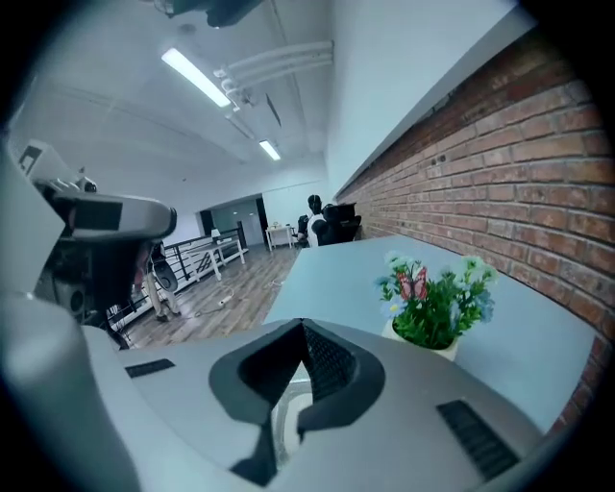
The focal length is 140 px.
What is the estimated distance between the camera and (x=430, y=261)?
50.0 cm

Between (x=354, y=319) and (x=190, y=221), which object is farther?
(x=190, y=221)

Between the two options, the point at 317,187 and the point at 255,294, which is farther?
the point at 317,187

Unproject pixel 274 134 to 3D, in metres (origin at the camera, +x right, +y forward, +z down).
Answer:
(-0.659, 2.594, -2.404)

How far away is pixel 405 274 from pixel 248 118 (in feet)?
9.84

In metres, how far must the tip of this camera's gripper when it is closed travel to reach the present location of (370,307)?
0.32

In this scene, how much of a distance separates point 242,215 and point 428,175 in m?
5.51

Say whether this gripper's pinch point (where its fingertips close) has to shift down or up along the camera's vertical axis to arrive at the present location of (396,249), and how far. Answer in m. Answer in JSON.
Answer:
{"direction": "up", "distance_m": 0.039}

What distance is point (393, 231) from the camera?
3.793 feet

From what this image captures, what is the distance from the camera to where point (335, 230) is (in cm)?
141.3

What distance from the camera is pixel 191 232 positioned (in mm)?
4613

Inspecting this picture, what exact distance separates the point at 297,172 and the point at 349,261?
473.5 centimetres

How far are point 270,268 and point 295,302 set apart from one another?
9.560 ft

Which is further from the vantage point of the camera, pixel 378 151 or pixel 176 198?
pixel 176 198

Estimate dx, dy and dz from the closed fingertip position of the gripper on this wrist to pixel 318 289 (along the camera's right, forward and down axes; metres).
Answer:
(0.053, 0.390, 0.098)

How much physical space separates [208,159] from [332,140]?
12.602 feet

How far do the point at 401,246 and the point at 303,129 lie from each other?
362.4cm

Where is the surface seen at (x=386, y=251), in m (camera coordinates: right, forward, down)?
(0.452, 0.743, 0.025)

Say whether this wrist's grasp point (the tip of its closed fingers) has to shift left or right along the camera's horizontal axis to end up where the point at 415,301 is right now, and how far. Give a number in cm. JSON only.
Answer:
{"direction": "right", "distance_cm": 13.4}

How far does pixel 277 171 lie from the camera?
15.075 ft

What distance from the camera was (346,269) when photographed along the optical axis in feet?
2.04

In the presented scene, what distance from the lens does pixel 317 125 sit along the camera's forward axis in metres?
2.80

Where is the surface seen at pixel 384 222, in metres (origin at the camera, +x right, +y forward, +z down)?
(0.781, 1.310, -0.240)

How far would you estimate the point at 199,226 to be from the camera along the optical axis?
4.81m

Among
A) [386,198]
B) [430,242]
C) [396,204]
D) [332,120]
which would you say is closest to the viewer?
[430,242]

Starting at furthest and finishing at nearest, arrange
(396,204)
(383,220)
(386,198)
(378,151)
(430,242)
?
(383,220)
(386,198)
(396,204)
(378,151)
(430,242)

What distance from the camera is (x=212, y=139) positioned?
2725mm
